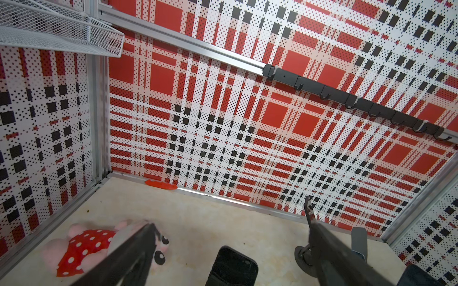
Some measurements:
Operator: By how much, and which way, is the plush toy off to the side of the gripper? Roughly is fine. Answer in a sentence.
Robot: The side-to-side move that centers the gripper on the plush toy is 29 cm to the left.
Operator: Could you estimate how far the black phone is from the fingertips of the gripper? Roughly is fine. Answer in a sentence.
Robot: From the fingertips, the distance to the black phone comes to 23 cm.
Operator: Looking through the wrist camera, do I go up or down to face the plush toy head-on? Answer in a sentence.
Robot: To aim directly at the plush toy, the end effector must shift, in its own camera frame, down.
